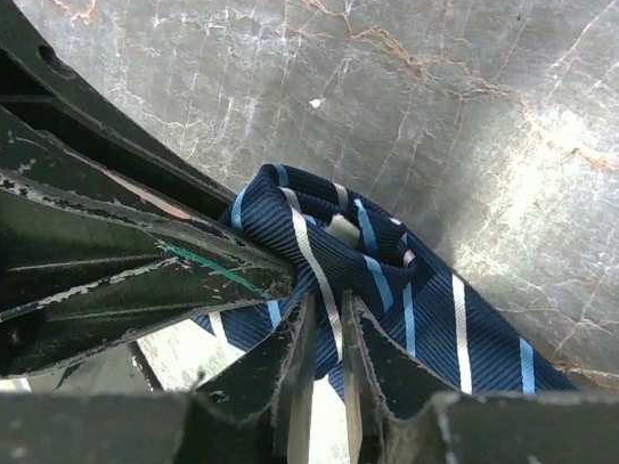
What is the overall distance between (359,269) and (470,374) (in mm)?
43

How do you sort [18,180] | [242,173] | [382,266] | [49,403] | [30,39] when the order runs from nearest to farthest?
[49,403] < [18,180] < [30,39] < [382,266] < [242,173]

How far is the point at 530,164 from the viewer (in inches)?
5.19

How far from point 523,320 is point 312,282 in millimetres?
60

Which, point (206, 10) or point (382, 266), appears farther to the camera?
point (206, 10)

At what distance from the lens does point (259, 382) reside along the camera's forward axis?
83mm

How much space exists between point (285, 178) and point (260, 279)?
0.029 m

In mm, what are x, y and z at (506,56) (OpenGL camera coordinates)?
(55, 48, -135)

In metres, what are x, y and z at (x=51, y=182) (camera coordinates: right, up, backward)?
(-0.050, 0.009, -0.098)

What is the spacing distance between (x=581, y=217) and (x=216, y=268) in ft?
0.316

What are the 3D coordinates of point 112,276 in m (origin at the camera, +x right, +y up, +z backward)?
(-0.048, -0.011, -0.122)

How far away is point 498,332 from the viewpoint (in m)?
0.134

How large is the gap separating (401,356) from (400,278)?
0.163ft

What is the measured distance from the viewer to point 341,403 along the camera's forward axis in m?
0.176

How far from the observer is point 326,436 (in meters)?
0.181

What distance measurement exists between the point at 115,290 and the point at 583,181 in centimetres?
12.5

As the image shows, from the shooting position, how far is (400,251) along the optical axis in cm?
14.9

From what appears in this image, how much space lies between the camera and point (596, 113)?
0.398ft

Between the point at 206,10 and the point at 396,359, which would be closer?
the point at 396,359

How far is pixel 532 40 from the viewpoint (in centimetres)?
13.1

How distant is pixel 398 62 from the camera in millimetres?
157

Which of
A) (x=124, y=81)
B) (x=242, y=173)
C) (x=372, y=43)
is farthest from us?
(x=124, y=81)

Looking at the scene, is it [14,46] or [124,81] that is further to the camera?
[124,81]
